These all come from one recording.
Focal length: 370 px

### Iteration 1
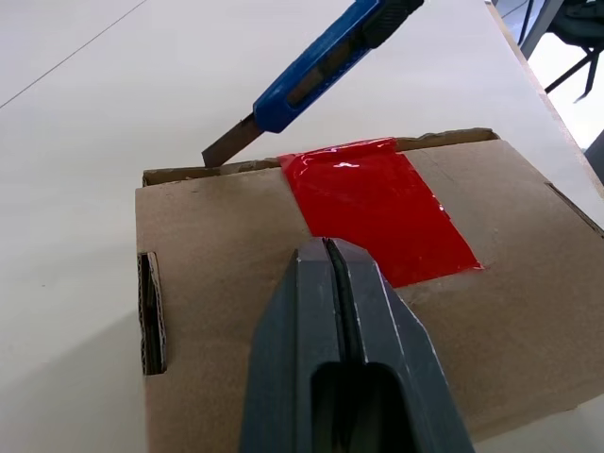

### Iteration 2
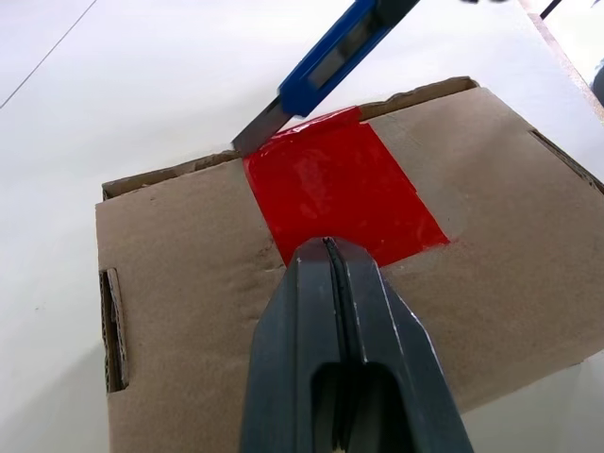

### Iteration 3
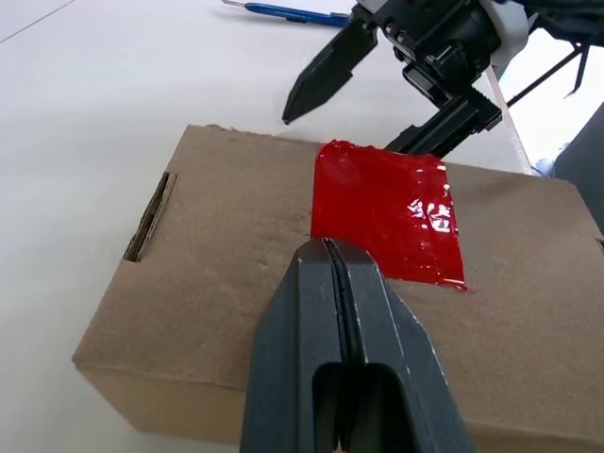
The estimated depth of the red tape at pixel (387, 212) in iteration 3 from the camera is 12cm.
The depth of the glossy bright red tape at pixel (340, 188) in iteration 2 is 12cm.
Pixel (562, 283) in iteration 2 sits 10cm from the camera.
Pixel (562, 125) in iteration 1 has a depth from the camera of 29cm.
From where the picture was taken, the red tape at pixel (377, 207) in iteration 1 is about 12cm away.
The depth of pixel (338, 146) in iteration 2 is 13cm.
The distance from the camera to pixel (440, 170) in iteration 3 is 14cm.
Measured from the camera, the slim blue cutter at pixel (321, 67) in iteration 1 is 11cm away.
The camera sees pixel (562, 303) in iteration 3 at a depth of 11cm.
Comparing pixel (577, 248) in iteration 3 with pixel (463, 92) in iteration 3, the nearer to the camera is pixel (577, 248) in iteration 3.
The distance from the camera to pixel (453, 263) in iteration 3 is 11cm.
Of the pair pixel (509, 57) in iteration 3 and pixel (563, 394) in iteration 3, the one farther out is pixel (509, 57) in iteration 3.
